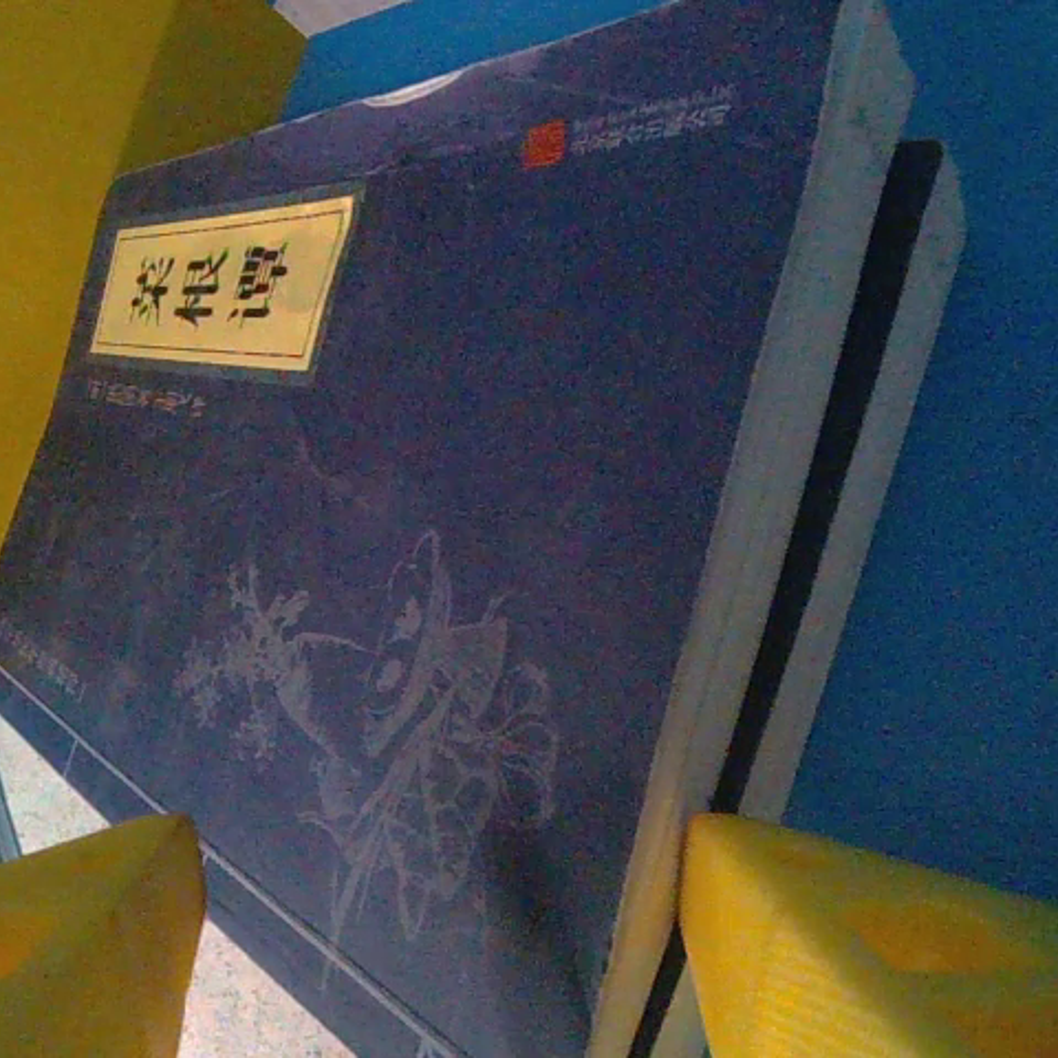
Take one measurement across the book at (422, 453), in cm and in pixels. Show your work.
True size ≈ 12.6 cm
Edges: (267, 968), (546, 44)
Apparent size = √((546 - 267)² + (968 - 44)²) = 965 px
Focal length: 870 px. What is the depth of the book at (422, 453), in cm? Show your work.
Depth = focal length · true size / apparent size = 870 · 12.6 / 965 = 11.4 cm
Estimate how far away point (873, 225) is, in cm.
9.0
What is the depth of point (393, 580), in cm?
11.2
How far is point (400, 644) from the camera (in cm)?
10.9
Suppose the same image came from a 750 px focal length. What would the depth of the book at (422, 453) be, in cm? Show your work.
Depth = focal length · true size / apparent size = 750 · 12.6 / 965 = 9.8 cm
